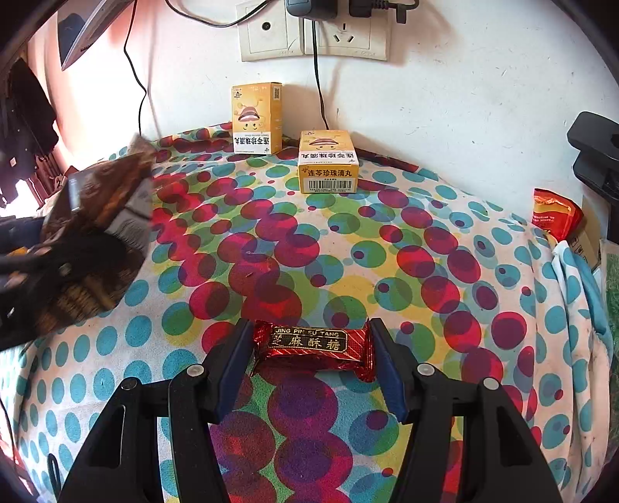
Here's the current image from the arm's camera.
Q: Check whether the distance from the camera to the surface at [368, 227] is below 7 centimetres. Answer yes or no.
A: No
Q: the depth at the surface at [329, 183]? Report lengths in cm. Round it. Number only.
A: 19
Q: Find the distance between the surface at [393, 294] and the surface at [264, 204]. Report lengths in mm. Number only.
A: 127
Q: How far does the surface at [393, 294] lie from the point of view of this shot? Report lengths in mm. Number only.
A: 137
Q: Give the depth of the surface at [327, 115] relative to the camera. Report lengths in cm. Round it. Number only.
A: 23
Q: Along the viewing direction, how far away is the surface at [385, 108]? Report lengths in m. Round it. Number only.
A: 0.19
